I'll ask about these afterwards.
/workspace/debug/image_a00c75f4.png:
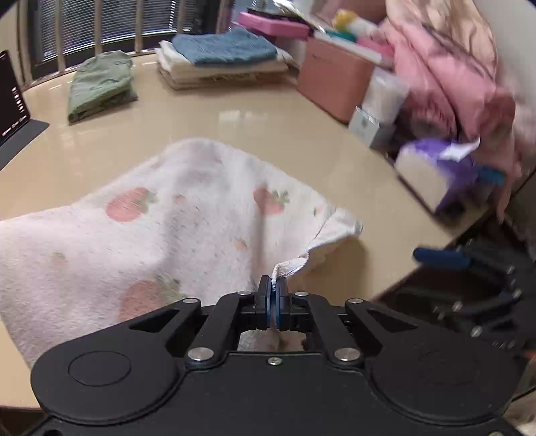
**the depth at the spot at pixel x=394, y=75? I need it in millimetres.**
365 millimeters

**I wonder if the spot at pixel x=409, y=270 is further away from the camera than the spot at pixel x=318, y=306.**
yes

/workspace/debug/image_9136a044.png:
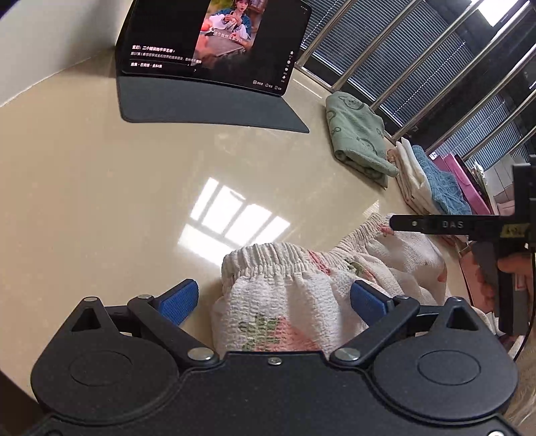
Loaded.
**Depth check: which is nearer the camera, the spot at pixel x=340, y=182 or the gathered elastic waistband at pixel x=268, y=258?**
the gathered elastic waistband at pixel x=268, y=258

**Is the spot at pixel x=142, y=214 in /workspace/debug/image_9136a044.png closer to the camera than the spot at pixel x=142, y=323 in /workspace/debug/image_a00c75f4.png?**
no

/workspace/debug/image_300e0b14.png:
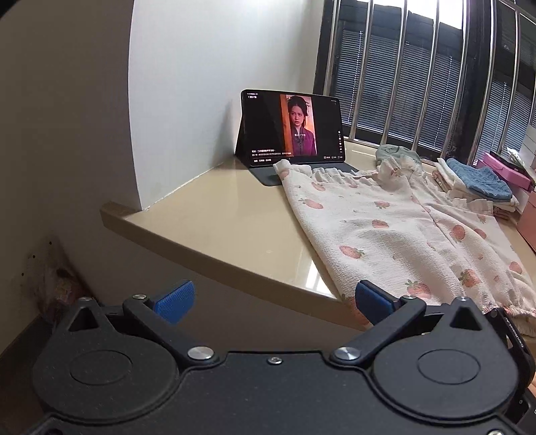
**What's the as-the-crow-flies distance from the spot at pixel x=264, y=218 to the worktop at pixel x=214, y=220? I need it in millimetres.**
80 millimeters

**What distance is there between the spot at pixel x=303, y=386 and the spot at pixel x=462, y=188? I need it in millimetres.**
722 millimeters

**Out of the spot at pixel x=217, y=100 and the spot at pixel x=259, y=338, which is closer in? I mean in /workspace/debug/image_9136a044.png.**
the spot at pixel x=259, y=338

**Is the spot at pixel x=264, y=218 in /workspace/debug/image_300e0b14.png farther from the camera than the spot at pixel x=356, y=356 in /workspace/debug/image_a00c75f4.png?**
yes

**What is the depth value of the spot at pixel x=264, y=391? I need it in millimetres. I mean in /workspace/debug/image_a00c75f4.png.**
47 millimeters

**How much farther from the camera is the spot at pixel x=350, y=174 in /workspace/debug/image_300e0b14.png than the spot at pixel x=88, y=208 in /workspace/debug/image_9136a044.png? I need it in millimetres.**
471 millimeters

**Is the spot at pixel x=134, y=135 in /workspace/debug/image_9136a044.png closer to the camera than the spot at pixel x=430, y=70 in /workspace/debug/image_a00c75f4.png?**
yes

